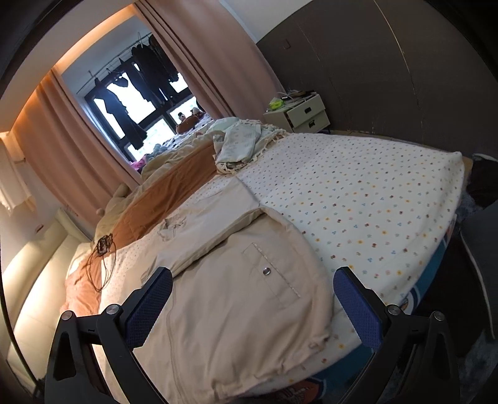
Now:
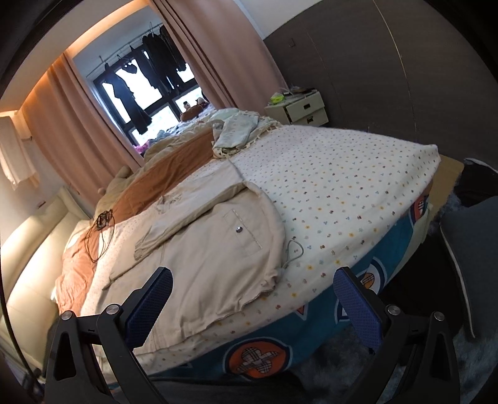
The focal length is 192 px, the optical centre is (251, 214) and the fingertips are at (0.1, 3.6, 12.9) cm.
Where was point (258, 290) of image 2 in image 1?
[306, 352]
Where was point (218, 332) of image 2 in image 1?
[256, 391]
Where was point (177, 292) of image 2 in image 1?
[202, 348]
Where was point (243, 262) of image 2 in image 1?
[280, 316]
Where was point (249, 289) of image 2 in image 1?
[293, 349]
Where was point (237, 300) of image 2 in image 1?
[280, 363]
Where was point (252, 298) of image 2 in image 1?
[300, 361]
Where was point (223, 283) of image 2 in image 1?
[259, 343]
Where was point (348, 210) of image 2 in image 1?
[392, 241]
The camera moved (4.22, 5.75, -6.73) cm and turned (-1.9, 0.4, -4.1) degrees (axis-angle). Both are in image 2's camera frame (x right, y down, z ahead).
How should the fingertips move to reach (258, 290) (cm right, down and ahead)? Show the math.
Same point in image 1: (306, 352)
Lens distortion: too large to triangulate
Depth by eye ≈ 25.0 cm
Right of the camera ≈ 1.0 cm
Down from the camera ≈ 10.4 cm
From the fingertips = (right, down, depth) − fingertips = (1.0, 10.4, 25.0) − (0.1, 3.6, 12.9) = (0.9, 6.8, 12.1) cm
Between the fingers? no
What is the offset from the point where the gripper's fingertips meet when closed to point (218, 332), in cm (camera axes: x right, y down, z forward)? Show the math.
Same point in image 1: (256, 391)
Lens distortion: too large to triangulate
Depth by eye ≈ 26.2 cm
Right of the camera ≈ -5.3 cm
Down from the camera ≈ 18.9 cm
From the fingertips = (right, down, depth) − fingertips = (-5.3, 18.9, 26.2) − (0.1, 3.6, 12.9) = (-5.4, 15.3, 13.3) cm
Between the fingers? no
